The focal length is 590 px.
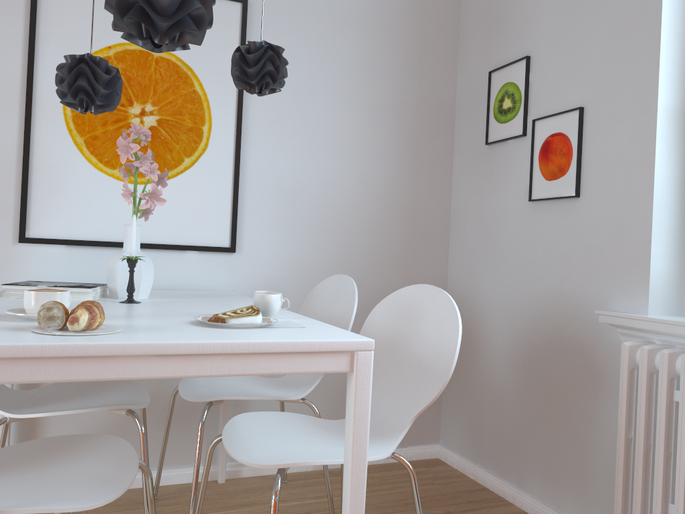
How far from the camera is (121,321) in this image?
1351mm

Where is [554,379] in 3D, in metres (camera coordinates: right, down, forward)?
(0.85, 0.47, 2.18)

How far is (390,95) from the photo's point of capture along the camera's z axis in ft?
8.93

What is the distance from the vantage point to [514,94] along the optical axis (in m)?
2.45

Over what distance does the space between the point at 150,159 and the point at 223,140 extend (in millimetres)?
525

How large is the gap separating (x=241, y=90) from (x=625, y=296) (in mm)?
1633

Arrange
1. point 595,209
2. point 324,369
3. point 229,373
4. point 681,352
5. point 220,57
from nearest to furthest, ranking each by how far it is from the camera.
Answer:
point 229,373
point 324,369
point 681,352
point 595,209
point 220,57

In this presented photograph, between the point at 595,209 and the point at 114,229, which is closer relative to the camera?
the point at 595,209

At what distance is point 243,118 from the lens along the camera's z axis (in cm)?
247

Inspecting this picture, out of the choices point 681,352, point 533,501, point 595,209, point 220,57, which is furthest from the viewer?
point 220,57

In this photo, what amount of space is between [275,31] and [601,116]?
1.34 m

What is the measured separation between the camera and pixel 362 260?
8.80 ft

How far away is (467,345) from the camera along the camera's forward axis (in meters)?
2.68

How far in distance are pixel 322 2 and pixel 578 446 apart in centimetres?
205

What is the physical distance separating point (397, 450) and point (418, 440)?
122mm

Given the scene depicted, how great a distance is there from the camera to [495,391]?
8.17 feet

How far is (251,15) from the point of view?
2.47m

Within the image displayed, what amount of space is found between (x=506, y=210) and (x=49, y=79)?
1.86 m

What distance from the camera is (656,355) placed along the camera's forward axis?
1696mm

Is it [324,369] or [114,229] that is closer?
[324,369]

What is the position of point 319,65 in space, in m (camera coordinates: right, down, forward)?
(-0.02, -0.81, 2.59)

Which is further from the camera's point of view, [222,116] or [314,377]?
[222,116]

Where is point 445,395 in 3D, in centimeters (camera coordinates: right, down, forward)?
(58, 69, 282)
